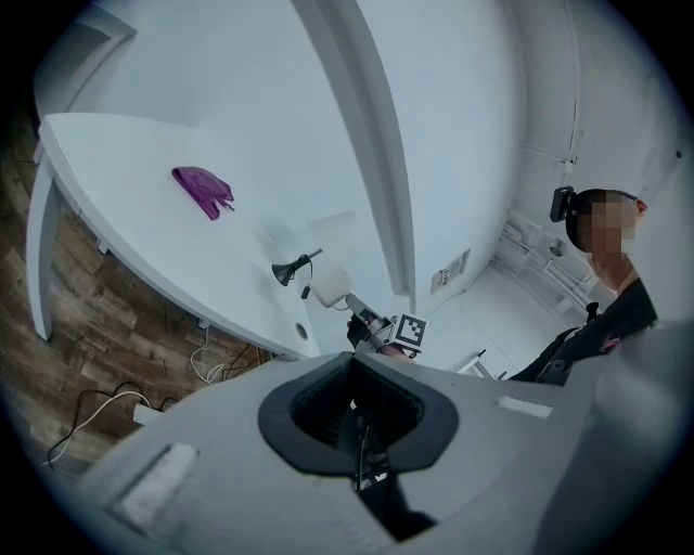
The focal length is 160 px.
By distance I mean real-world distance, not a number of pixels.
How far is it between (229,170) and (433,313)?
7.779 feet

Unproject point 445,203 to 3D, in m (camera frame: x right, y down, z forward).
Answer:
(0.604, -0.433, 0.895)

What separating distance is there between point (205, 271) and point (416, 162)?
87.8 cm

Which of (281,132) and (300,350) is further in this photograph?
(281,132)

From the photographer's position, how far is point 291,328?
0.437 m

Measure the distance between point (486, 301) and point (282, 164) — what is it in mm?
2626

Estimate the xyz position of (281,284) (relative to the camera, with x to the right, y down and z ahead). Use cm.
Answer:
(-23.9, 4.4, 56.0)

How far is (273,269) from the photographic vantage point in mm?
553

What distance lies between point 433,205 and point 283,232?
0.847 meters

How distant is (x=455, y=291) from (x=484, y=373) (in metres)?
1.075

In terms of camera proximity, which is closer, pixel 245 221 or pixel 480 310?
pixel 245 221

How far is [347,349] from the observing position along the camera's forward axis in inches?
70.95

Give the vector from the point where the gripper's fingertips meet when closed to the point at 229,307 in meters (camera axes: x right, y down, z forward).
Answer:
(-0.221, 0.009, 0.143)

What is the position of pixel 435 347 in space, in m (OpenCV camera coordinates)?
(1.042, 0.902, 1.734)

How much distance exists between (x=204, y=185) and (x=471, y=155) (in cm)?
129.6

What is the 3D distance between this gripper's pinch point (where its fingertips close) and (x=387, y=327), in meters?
0.219

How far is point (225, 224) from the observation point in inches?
14.74

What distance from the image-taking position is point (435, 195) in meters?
0.825

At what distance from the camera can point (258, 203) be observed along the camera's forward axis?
63.7 centimetres

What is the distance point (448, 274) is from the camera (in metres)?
1.624

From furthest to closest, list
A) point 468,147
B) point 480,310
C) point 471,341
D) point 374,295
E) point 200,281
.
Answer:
point 480,310 > point 471,341 > point 374,295 > point 468,147 > point 200,281

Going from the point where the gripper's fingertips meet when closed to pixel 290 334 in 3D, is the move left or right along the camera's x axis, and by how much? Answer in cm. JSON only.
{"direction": "left", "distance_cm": 16.5}

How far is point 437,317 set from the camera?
6.377ft

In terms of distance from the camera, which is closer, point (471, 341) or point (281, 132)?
point (281, 132)

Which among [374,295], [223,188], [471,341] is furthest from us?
[471,341]

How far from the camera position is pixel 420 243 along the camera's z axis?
1.016 meters

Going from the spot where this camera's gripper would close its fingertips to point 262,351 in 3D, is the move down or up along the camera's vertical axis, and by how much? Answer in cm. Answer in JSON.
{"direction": "down", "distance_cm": 52.1}
